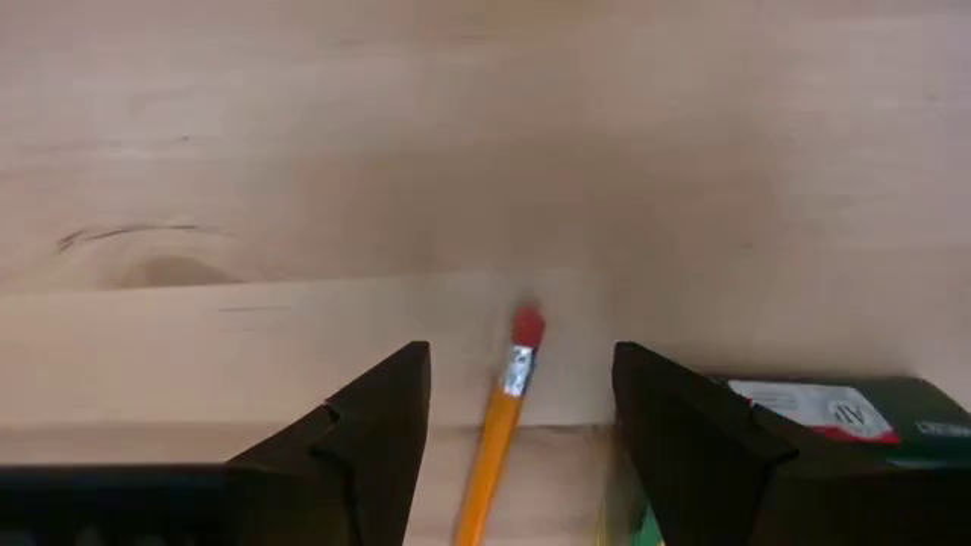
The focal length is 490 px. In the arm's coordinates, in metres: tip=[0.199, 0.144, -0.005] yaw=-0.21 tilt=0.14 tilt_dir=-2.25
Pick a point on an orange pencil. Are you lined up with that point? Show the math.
Orange pencil: at (505, 413)
Going straight down, the gripper lands at: (528, 326)
Offset right in the image: about -0.005 m
Offset up in the image: about -0.027 m
Image right, in the arm's axes = (cos(yaw), sin(yaw)) = (cos(-0.21), sin(-0.21)) = (0.978, -0.208)
Image up, in the arm's axes = (-sin(yaw), cos(yaw)) = (0.208, 0.978)
Move = offset right * image right + offset up * image up = -0.005 * (0.978, -0.208) + (-0.027) * (0.208, 0.978) = (-0.011, -0.025) m
New position = tip + move = (0.199, 0.144) + (-0.011, -0.025) = (0.188, 0.119) m
Length of the move = sqrt((-0.011)^2 + (-0.025)^2) = 0.027 m
Lined up (within 0.02 m)? 0.027 >= 0.02, so no
